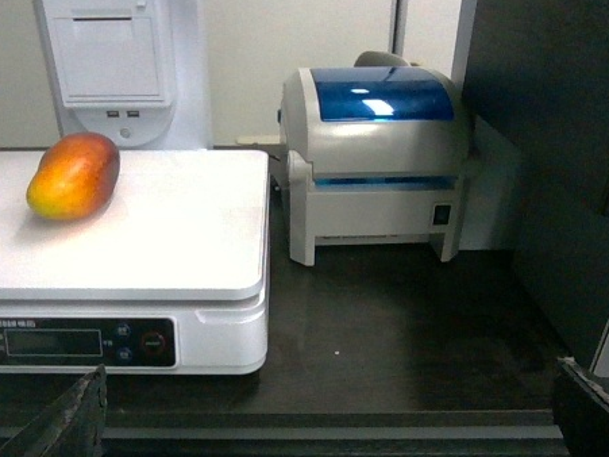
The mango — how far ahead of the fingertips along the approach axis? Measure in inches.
About 12.9in.
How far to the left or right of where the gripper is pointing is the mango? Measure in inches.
From here, 6.7in left.
